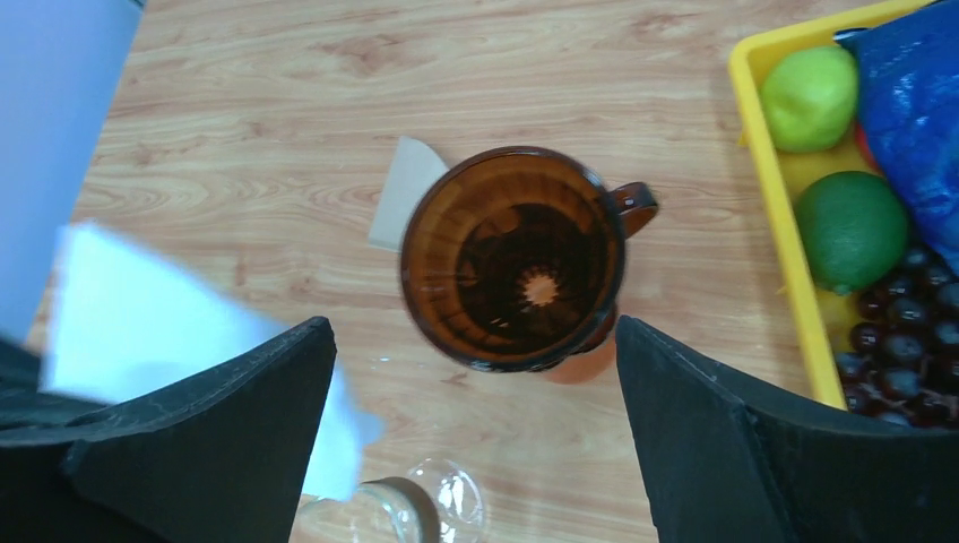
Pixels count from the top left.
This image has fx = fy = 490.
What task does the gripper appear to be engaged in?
Handling coffee-making equipment
How far does the hand need to go straight ahead to be even with the amber ribbed plastic dripper at (513, 255) (inches)?
About 4.0in
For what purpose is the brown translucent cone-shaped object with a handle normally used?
It is normally used to hold a filter and ground coffee while hot water is poured through to brew coffee.
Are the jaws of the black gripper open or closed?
The jaws of the gripper are open.
